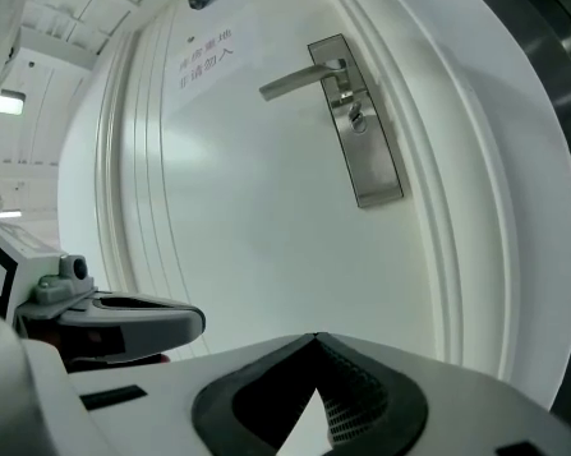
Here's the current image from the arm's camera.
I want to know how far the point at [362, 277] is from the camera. 0.261 metres
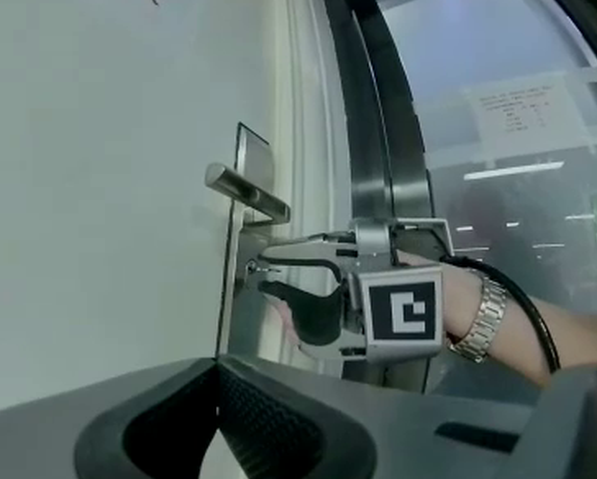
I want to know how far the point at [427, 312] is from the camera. 0.164 metres
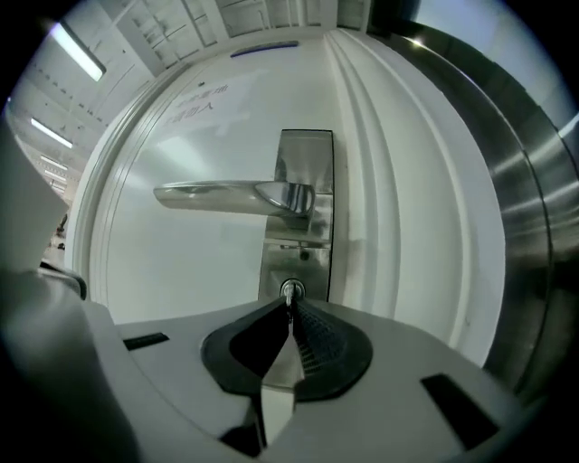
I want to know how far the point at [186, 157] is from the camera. 0.180 metres
